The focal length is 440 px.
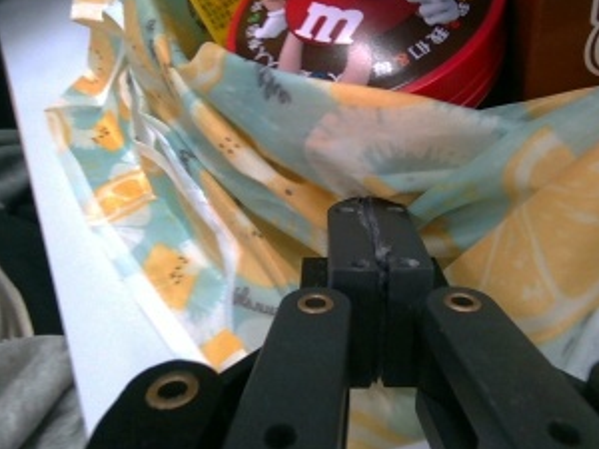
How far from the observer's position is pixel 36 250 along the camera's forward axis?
0.951 ft

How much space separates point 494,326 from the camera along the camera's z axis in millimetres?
63

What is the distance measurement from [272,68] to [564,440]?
0.09 m

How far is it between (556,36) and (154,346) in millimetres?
155

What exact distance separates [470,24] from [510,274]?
5.0 cm

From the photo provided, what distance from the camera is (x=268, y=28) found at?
102mm

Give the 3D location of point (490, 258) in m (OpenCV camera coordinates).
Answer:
(0.039, 0.007, 0.086)

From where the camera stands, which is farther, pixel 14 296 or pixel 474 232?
pixel 14 296

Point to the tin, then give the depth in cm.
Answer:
[366, 32], 8.9 cm

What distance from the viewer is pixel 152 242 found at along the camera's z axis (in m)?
0.18

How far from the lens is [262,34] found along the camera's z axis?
0.10 m

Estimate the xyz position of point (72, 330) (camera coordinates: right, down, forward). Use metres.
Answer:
(-0.090, 0.042, 0.182)

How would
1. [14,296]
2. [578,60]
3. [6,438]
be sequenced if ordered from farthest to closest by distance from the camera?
1. [14,296]
2. [6,438]
3. [578,60]

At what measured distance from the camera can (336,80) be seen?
9.1cm

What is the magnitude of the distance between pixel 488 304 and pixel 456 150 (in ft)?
0.10

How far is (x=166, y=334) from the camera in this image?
16.1cm

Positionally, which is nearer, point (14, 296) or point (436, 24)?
point (436, 24)

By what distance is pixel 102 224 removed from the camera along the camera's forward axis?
0.642 ft
